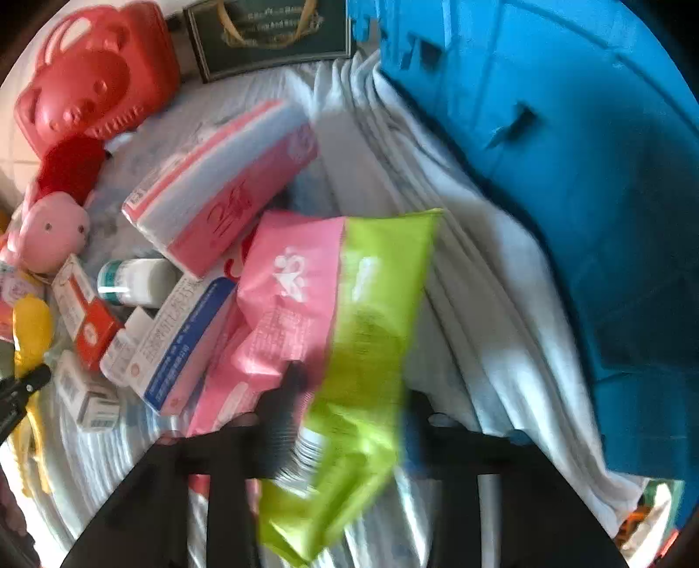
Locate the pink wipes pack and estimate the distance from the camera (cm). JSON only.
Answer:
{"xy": [284, 306], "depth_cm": 13.4}

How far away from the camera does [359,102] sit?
0.767ft

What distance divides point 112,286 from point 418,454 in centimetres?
21.7

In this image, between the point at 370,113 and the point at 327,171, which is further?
the point at 370,113

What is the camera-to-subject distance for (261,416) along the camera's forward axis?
79 millimetres

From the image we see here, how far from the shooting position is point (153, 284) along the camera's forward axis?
154 mm

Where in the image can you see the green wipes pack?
(371, 332)

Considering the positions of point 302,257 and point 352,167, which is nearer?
point 302,257

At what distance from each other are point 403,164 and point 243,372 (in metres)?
0.181

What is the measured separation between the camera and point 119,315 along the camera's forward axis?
0.501 feet

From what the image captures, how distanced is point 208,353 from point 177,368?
22 millimetres

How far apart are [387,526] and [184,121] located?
0.469 m

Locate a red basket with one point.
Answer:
(87, 74)

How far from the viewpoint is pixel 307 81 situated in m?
0.284

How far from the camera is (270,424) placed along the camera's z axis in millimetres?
76

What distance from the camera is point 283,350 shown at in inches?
5.11

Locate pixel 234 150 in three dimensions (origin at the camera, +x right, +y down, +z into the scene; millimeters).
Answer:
(-67, -90, 137)

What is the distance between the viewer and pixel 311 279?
0.128 m

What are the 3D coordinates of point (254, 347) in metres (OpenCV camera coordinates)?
(-0.048, 0.027, 0.137)

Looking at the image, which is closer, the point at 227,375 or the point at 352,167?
the point at 227,375
